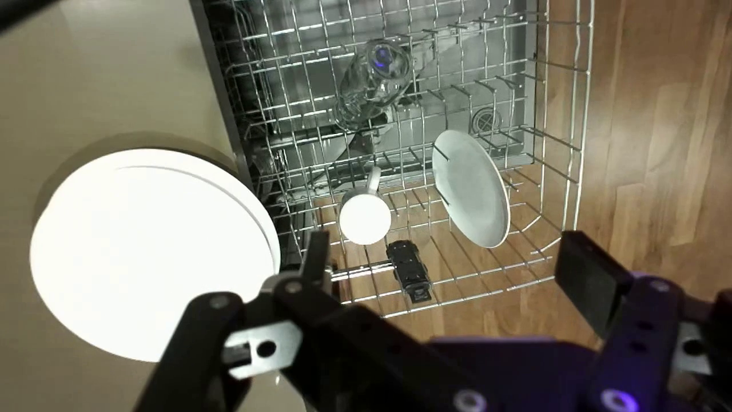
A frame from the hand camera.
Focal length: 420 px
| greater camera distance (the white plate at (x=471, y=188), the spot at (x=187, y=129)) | The white plate at (x=471, y=188) |
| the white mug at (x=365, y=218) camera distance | 26in |
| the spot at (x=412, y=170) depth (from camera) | 31in |
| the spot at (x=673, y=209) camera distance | 63in |
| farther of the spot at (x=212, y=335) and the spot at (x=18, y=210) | The spot at (x=18, y=210) |
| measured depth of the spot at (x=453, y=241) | 61in |
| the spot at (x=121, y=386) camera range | 18in |
